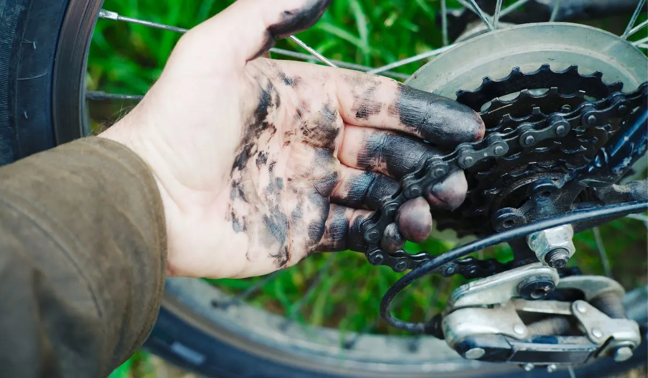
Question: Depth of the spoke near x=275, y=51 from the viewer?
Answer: 38.1 cm from the camera.

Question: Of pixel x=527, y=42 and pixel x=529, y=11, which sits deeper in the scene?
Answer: That would be pixel x=529, y=11.

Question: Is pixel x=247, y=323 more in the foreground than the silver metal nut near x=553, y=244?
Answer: no

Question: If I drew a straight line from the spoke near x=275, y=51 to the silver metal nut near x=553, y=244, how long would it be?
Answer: approx 15.7 cm

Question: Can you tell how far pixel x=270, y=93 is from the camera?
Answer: About 33.4 cm from the camera.

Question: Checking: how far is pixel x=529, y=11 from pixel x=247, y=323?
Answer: Just about 23.1 cm.

